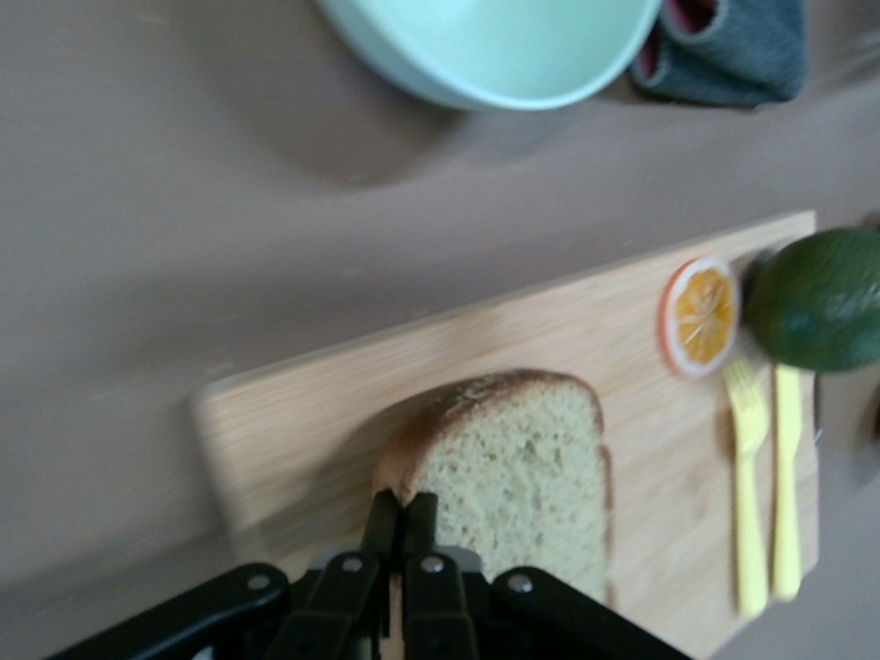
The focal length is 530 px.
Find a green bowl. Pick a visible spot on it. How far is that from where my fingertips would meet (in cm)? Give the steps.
Where the fingertips would meet: at (408, 525), depth ≈ 16.4 cm
Green bowl: at (462, 54), depth ≈ 18.3 cm
Forward = object depth − fingertip depth = 18.3 − 16.4 = 1.9 cm
Right of the fingertips ≈ 1.7 cm
Down from the fingertips ≈ -15.6 cm
Distance = √(forward² + right² + down²) = √(1.9² + 1.7² + (-15.6)²) = 15.8 cm
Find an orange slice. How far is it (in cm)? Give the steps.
Pixel: (701, 299)
Edges: (700, 257), (700, 376)
Size in the image = 376 − 257 = 119 px
True size ≈ 5.8 cm
Depth = focal length × true size / size in the image = 530 × 5.8 / 119 = 25.8 cm
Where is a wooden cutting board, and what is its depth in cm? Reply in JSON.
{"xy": [294, 429], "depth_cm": 17.4}
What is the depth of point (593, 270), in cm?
23.8
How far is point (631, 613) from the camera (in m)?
0.267
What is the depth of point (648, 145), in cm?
25.3
